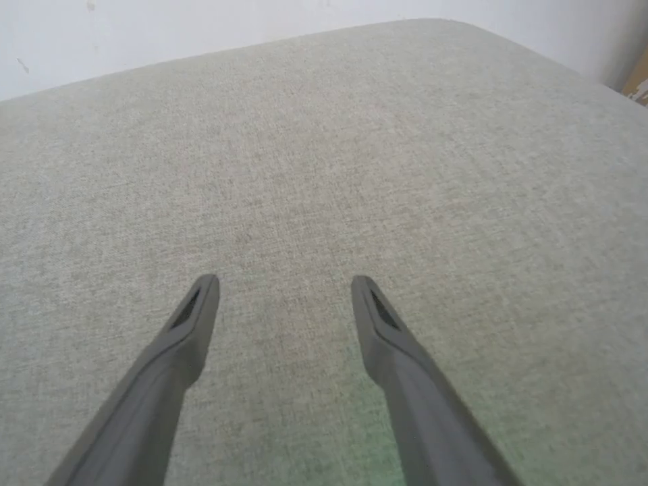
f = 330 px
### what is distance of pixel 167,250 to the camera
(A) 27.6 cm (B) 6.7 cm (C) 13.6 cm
(C)

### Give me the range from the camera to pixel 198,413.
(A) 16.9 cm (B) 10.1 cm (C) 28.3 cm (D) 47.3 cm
(B)

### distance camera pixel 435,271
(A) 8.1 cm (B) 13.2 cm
(B)

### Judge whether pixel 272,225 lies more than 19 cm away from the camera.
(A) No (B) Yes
(A)

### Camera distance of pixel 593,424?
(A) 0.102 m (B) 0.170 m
(A)

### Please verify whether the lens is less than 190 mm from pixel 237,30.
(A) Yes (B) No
(B)

